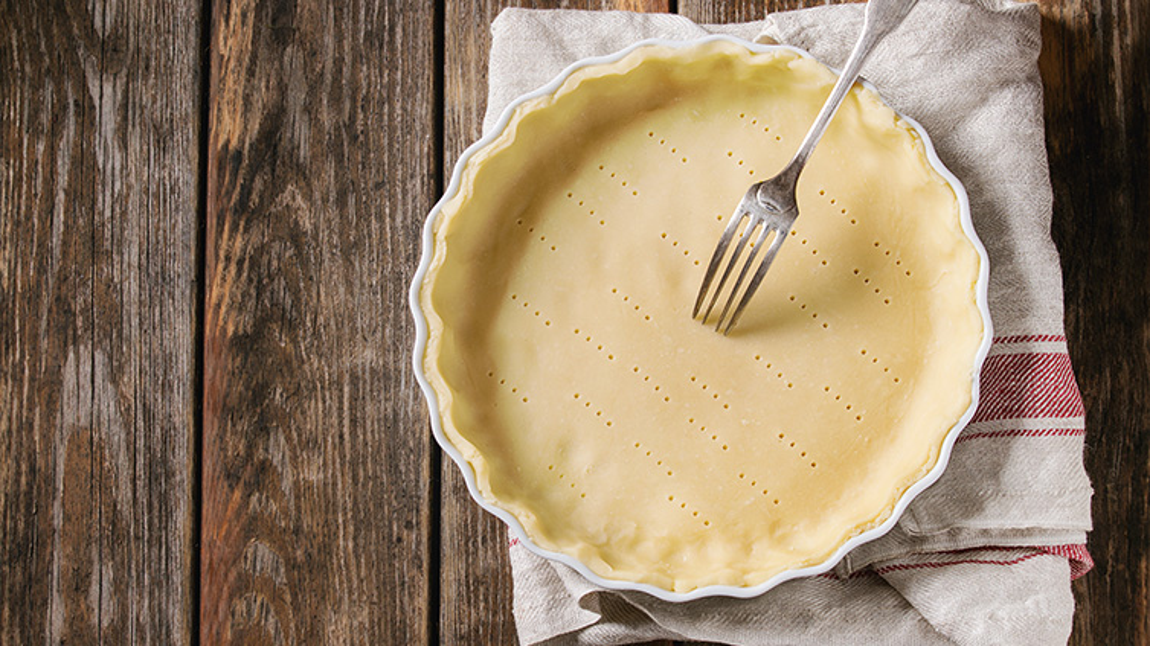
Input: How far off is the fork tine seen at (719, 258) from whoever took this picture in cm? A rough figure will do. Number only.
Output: 52
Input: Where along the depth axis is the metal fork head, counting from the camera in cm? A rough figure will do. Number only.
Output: 55
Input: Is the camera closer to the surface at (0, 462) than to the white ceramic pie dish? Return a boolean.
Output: false
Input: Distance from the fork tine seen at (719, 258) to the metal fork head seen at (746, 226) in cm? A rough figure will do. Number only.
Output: 4
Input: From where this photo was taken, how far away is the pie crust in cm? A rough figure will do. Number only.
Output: 56
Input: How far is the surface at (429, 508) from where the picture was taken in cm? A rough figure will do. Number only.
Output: 62
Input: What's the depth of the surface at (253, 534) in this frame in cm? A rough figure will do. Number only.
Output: 62
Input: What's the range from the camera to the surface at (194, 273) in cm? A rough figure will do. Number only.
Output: 63
